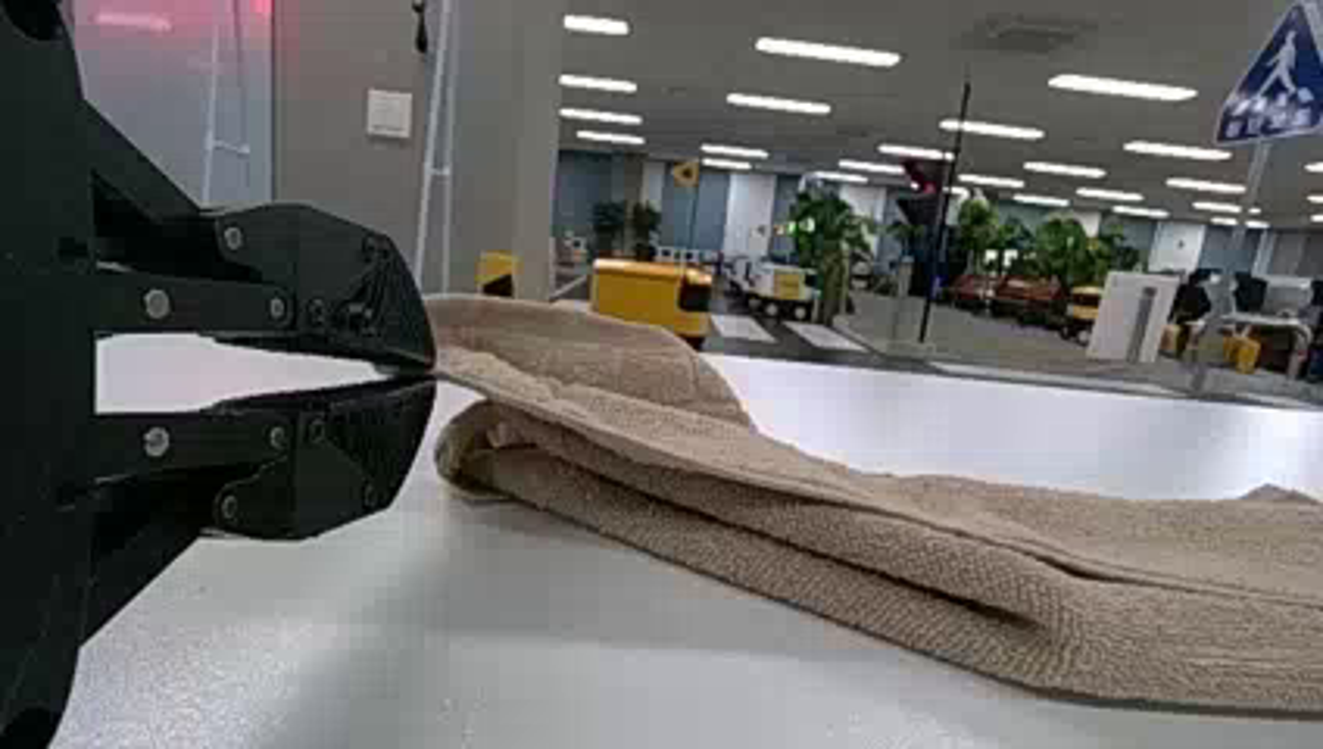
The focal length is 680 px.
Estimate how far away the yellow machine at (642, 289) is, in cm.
404.0
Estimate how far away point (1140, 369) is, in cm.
657.3
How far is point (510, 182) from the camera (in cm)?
197.0
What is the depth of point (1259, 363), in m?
7.14
